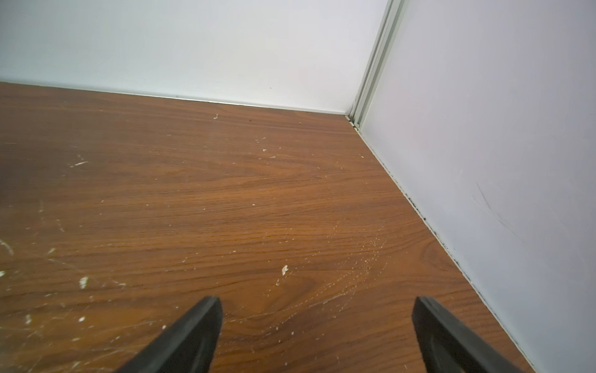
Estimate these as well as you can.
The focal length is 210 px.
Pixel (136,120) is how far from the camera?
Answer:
372 millimetres
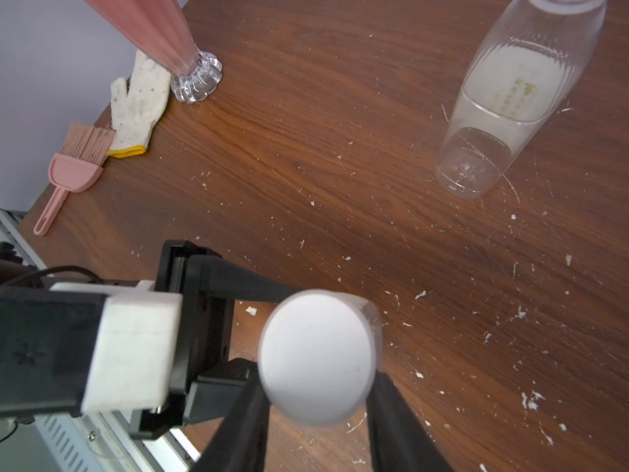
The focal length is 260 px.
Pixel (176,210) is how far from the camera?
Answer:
379 millimetres
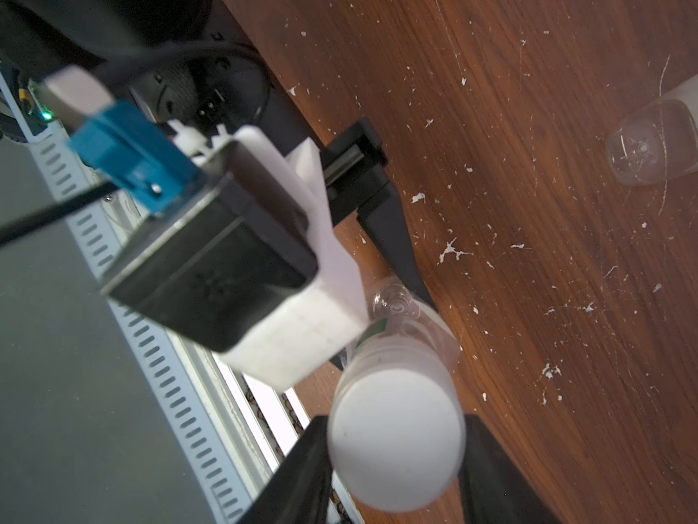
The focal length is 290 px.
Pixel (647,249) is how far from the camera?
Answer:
261 millimetres
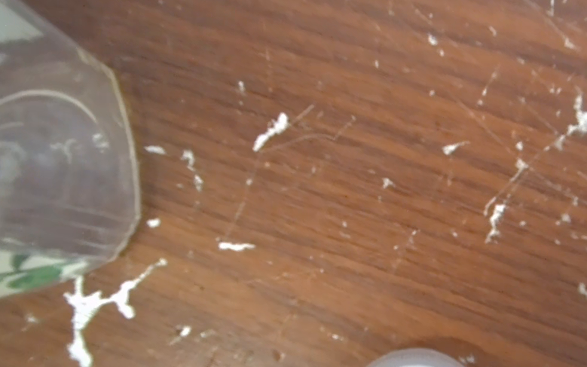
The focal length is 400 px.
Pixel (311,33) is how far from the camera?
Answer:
135 millimetres
